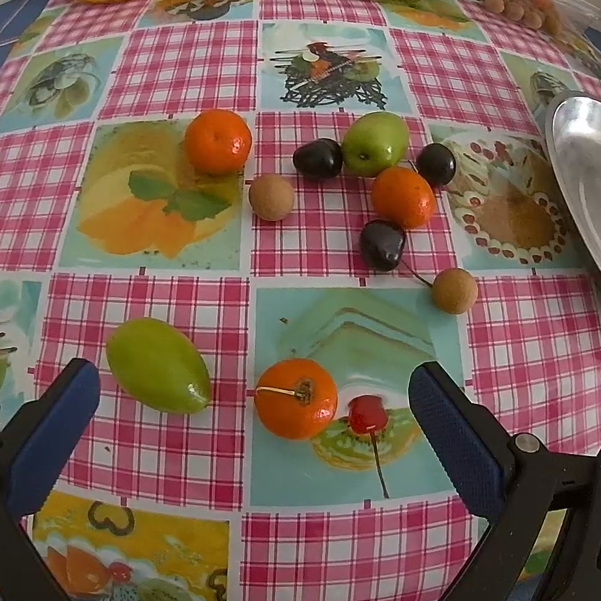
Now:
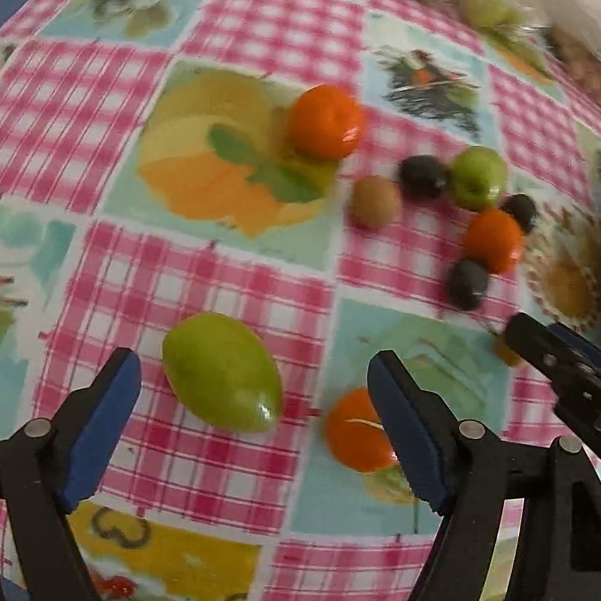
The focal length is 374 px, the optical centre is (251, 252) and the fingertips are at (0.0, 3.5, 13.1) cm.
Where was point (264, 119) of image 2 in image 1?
[173, 154]
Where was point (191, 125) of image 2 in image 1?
[115, 178]
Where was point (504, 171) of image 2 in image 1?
[412, 128]
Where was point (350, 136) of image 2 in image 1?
[236, 148]
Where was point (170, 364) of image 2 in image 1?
[115, 371]
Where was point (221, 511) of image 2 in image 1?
[187, 492]
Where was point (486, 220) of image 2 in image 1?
[384, 181]
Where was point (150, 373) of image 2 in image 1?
[110, 382]
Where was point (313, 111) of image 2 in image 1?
[197, 137]
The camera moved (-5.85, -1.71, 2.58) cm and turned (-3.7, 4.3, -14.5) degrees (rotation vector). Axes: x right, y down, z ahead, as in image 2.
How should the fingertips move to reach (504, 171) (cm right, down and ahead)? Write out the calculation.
Match in image 1: (412, 128)
Lens distortion: too large to triangulate
Estimated depth ≈ 18.1 cm
Right of the camera ≈ 14.9 cm
Down from the camera ≈ -4.8 cm
Offset = (right, down, depth) − fingertips = (14.9, -4.8, 18.1) − (0.0, 3.5, 13.1) = (14.9, -8.3, 5.0) cm
Between the fingers? no
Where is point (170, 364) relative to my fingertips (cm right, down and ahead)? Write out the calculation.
Match in image 1: (115, 371)
Lens distortion: too large to triangulate
Estimated depth ≈ 13.3 cm
Right of the camera ≈ -3.0 cm
Down from the camera ≈ 4.2 cm
Offset = (right, down, depth) − fingertips = (-3.0, 4.2, 13.3) − (0.0, 3.5, 13.1) = (-3.0, 0.7, 0.2) cm
Between the fingers? maybe
